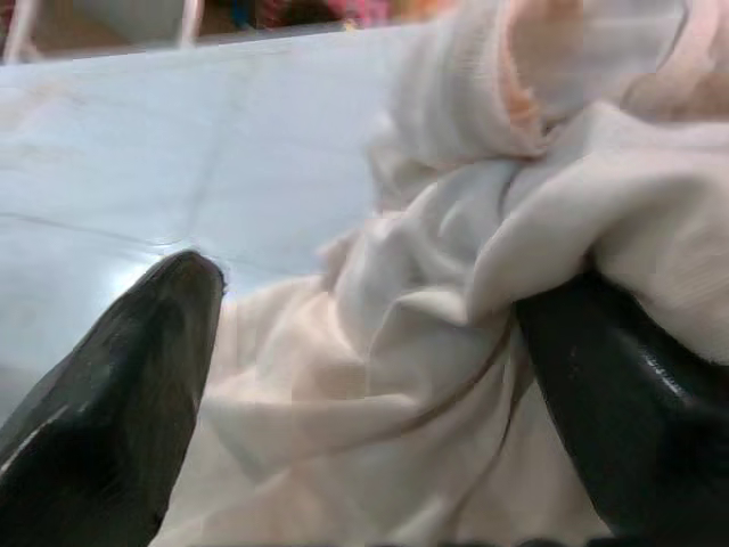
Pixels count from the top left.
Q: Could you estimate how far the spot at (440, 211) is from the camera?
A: That's 0.094 m.
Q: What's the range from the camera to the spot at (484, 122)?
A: The depth is 0.079 m.
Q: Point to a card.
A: I don't see any card in this image.
